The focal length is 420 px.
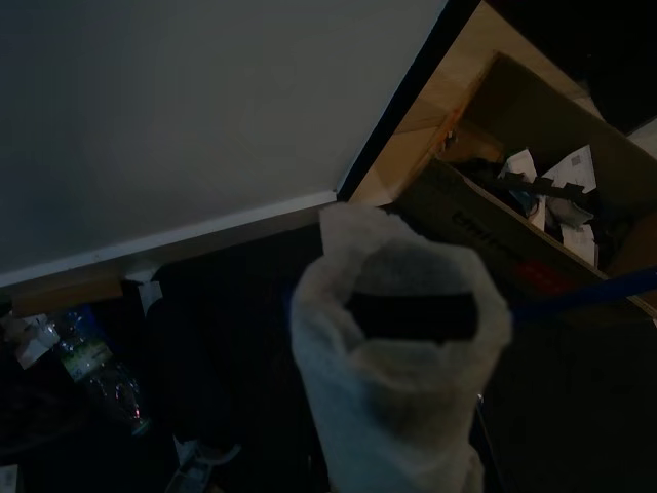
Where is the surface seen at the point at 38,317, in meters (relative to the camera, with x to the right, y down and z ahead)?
(-0.378, 0.094, 0.537)

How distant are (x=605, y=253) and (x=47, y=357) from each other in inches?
35.70

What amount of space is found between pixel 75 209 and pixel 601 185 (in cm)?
86.2

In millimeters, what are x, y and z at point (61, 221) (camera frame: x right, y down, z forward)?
(-279, -24, 429)

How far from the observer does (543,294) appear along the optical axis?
28.25 inches

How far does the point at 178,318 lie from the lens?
0.584 metres

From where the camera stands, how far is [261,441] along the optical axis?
0.566 metres

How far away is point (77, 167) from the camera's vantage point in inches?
14.06

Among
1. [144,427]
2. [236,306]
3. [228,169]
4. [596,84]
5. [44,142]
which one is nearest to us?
[44,142]

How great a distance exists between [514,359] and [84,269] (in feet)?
2.201

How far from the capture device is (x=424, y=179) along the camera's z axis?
670 mm

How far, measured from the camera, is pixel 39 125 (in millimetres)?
295

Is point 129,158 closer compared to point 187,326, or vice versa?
point 129,158

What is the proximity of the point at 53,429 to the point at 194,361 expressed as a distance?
0.561ft

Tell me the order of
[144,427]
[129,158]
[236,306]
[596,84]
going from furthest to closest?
[596,84], [236,306], [144,427], [129,158]

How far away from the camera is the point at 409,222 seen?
29.93 inches

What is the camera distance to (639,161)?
72.9cm

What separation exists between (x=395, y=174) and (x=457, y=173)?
19.8 centimetres

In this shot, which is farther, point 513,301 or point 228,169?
point 513,301

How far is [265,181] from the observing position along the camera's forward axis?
1.734 feet

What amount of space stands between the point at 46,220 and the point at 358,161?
0.365 m

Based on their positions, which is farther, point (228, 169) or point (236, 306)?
point (236, 306)

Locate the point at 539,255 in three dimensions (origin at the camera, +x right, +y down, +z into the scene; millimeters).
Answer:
(323, 16, 651)
